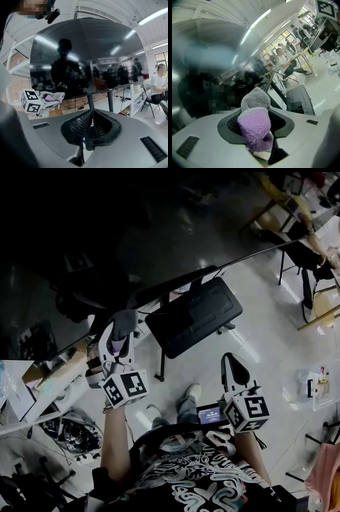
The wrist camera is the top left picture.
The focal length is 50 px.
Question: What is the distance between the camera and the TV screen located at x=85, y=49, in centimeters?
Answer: The depth is 31 cm.

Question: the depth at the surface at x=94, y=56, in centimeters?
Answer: It's roughly 31 cm from the lens.

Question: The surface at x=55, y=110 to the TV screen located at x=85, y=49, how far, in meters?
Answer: Somewhere around 0.75 m.

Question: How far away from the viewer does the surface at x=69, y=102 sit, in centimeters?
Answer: Depth: 112 cm.

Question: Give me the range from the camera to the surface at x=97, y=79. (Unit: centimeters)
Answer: The camera is 33 cm from the surface at x=97, y=79.

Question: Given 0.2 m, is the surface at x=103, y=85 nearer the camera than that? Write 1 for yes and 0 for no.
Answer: 0

